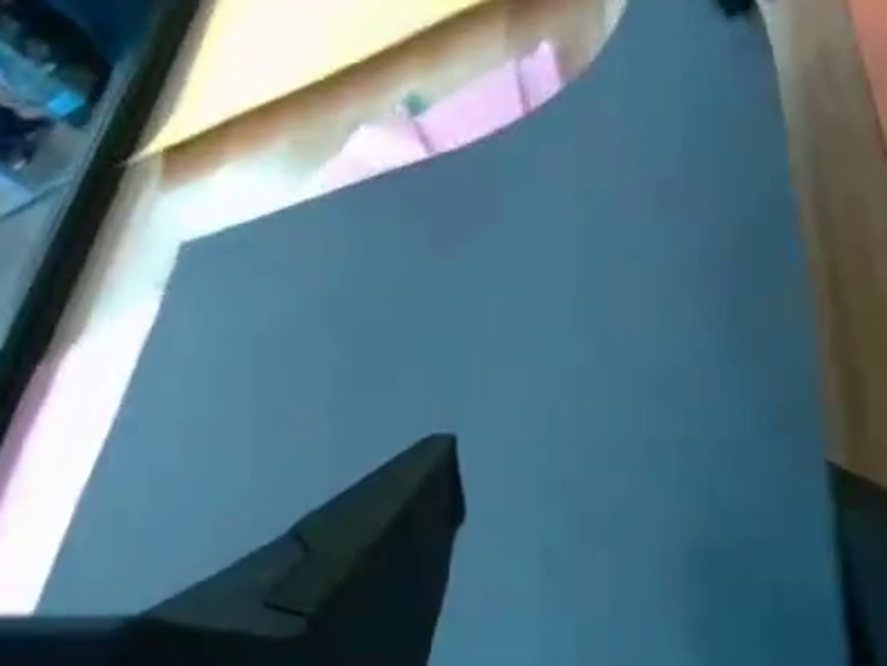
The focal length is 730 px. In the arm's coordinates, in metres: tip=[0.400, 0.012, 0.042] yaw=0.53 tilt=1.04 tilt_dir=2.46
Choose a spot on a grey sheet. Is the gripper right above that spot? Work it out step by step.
Grey sheet: pixel (492, 430)
Going straight down, the gripper lands at: (720, 558)
Offset right in the image ≈ -0.055 m
Offset up in the image ≈ 0.042 m
Image right, in the arm's axes = (cos(yaw), sin(yaw)) = (cos(0.53), sin(0.53)) = (0.863, 0.506)
Image up, in the arm's axes = (-sin(yaw), cos(yaw)) = (-0.506, 0.863)
Move = offset right · image right + offset up · image up = -0.055 · (0.863, 0.506) + 0.042 · (-0.506, 0.863) = (-0.069, 0.008) m
Target = tip + move = (0.400, 0.012) + (-0.069, 0.008) = (0.331, 0.020) m
Length of the move = √((-0.069)² + 0.008²) = 0.069 m
Lined up (within 0.02 m)? 0.069 ≥ 0.02, so no
